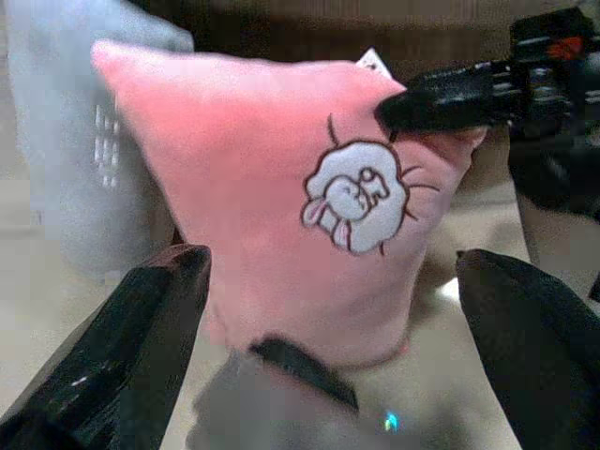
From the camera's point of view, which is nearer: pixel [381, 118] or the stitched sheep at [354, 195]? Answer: Pixel [381, 118], by the look of it.
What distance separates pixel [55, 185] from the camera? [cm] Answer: Pixel [55, 185] sits about 43.4 cm away.
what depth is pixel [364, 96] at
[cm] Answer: It's about 25.2 cm away.
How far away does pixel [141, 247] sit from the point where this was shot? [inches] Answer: I'd estimate 19.0 in.
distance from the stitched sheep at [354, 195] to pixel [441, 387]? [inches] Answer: My estimate is 13.7 in.
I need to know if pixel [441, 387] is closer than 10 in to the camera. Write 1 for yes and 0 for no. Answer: 0
